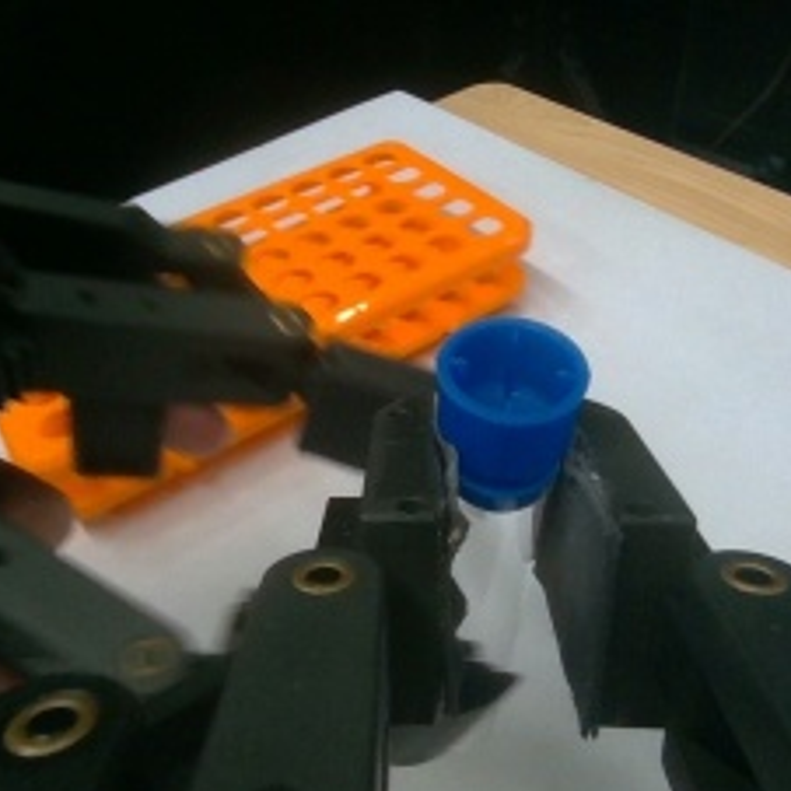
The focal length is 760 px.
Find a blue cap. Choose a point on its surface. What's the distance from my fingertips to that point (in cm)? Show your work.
Where the fingertips would meet: pixel (478, 463), depth ≈ 11.2 cm
Blue cap: pixel (509, 365), depth ≈ 7.5 cm
Forward = object depth − fingertip depth = 7.5 − 11.2 = -3.7 cm
Right of the fingertips ≈ 0.0 cm
Down from the fingertips ≈ -1.2 cm
Straight-line distance = √(forward² + right² + down²) = √((-3.7)² + 0.0² + (-1.2)²) = 3.9 cm
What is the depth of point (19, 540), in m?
0.090
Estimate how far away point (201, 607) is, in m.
0.281
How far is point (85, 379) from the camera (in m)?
0.131
